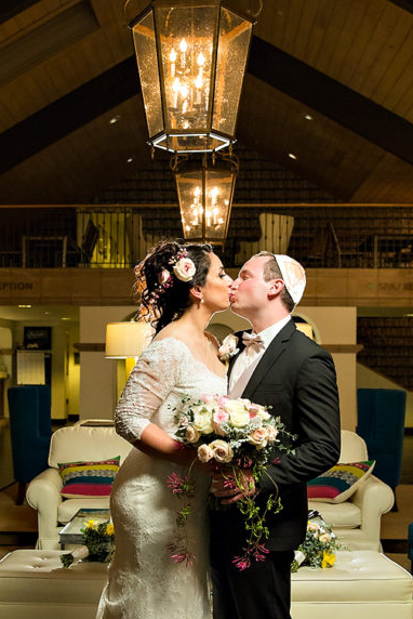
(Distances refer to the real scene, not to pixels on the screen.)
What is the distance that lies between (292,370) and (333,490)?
2.93 metres

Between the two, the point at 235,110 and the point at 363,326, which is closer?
the point at 235,110

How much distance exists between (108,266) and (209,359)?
37.4ft

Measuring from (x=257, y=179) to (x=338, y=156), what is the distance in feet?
10.7

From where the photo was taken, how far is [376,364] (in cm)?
1756

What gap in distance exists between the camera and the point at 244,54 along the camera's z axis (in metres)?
3.78

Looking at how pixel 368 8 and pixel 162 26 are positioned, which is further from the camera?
pixel 368 8

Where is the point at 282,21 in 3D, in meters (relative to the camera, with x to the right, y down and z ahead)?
(0.92, -3.52, 11.02)

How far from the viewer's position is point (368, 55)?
10.4 meters

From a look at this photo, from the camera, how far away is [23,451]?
813cm

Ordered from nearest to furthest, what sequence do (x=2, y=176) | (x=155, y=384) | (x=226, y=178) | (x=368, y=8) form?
1. (x=155, y=384)
2. (x=226, y=178)
3. (x=368, y=8)
4. (x=2, y=176)

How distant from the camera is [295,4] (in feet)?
34.2

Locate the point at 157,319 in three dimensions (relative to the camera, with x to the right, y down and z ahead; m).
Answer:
(-0.16, 0.04, 2.91)

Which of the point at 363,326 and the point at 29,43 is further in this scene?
the point at 363,326

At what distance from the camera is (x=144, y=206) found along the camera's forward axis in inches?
554

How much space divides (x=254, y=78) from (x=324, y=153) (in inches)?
87.0

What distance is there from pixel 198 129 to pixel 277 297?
1.01 metres

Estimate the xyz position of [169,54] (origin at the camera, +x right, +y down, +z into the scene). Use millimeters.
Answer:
(-153, -1019, 3578)

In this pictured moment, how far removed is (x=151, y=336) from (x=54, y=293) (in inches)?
430

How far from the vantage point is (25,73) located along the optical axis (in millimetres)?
11027

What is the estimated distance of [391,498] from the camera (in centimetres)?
543

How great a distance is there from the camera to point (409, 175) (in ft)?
48.0

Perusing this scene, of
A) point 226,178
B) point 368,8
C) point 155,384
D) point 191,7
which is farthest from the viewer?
point 368,8
